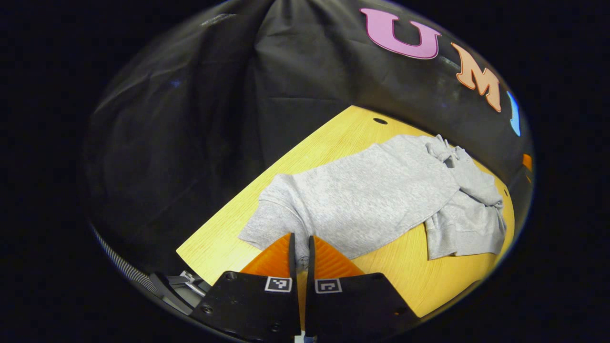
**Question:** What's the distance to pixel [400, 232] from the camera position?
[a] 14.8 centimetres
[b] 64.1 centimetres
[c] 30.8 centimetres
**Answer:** a

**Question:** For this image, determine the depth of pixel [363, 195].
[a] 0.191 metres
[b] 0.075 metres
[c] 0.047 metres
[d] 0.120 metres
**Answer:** a

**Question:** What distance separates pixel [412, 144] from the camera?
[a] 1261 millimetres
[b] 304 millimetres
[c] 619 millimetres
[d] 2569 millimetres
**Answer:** b

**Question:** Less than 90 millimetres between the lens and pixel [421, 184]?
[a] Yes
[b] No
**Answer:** b

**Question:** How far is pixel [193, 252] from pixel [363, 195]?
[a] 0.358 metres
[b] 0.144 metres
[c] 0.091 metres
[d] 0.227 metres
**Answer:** d

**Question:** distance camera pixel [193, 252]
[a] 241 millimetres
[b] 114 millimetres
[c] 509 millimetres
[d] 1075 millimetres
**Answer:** b

